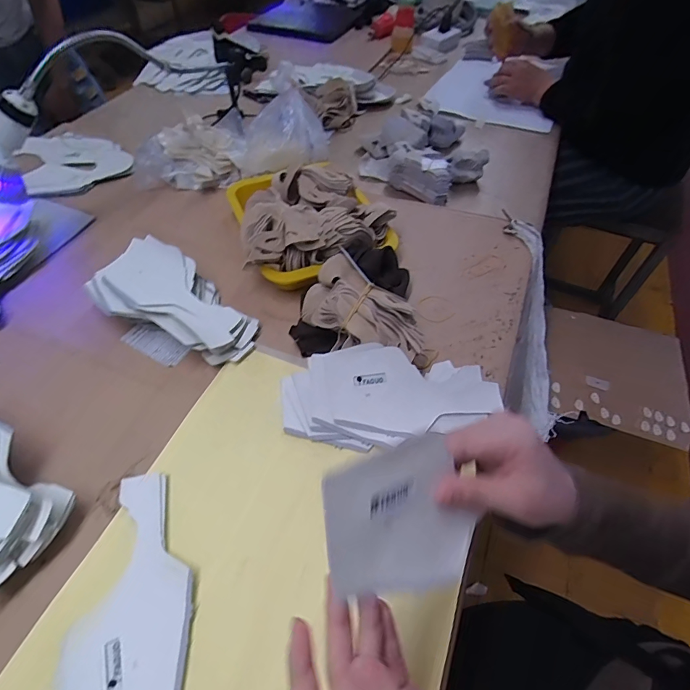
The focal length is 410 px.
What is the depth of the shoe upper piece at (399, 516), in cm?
23.0
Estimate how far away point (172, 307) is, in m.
0.487
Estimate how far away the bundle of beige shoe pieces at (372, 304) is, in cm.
46.1
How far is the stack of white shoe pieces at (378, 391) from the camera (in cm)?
43.7
